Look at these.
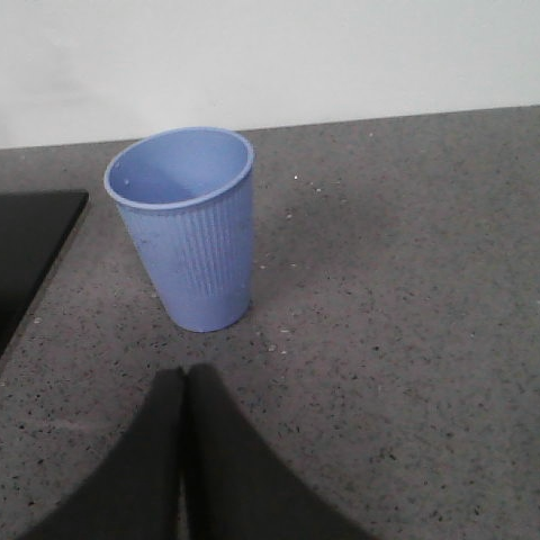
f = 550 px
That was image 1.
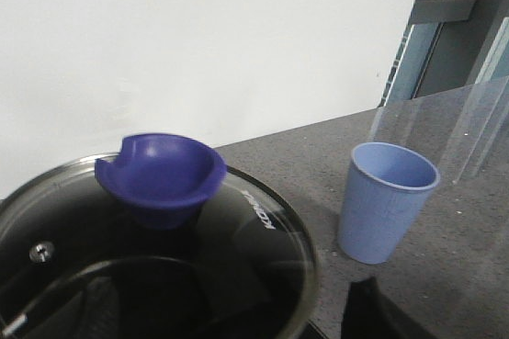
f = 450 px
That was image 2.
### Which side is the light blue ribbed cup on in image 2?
right

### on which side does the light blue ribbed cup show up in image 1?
left

